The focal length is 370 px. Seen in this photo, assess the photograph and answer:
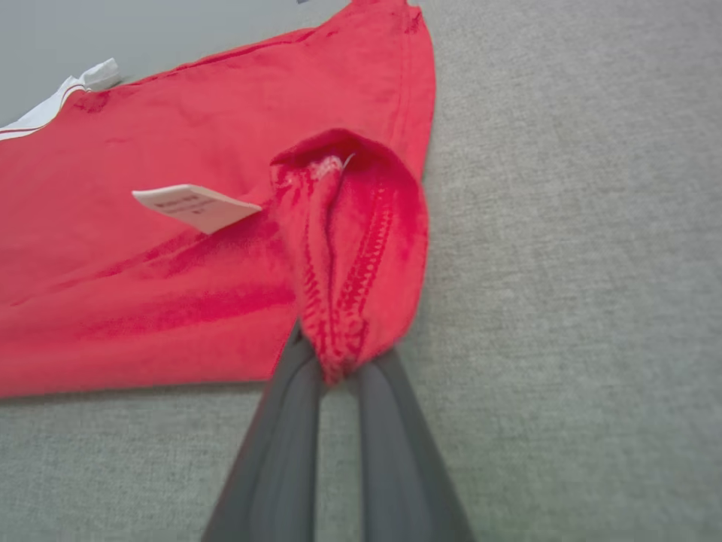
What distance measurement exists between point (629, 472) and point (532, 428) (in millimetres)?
23

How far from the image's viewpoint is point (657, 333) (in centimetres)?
10.4

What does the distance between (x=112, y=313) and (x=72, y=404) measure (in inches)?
1.52

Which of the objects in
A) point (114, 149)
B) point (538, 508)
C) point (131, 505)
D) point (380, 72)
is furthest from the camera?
point (114, 149)

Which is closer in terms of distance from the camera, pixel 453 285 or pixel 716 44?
pixel 453 285

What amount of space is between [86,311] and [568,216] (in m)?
0.191

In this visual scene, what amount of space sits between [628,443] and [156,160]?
23.4 cm

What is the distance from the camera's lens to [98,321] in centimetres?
14.6

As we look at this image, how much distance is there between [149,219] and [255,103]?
0.086 meters

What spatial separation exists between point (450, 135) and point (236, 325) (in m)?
0.117

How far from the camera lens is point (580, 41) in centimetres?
17.3

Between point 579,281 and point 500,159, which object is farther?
point 500,159

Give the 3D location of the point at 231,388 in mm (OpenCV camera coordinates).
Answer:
(-45, 41, 125)

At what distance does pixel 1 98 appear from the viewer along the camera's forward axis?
2.314ft

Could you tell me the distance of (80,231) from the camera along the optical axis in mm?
185

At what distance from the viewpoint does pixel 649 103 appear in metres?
0.143

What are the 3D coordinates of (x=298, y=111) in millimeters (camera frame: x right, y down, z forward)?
(-33, -82, 186)

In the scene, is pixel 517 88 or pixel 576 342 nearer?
pixel 576 342

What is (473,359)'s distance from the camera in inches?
4.42

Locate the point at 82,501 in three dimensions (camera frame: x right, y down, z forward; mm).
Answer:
(-97, 81, 120)

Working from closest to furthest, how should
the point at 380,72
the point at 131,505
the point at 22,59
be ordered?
1. the point at 131,505
2. the point at 380,72
3. the point at 22,59

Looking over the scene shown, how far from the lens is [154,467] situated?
0.119 m

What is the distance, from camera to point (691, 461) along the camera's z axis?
0.090m
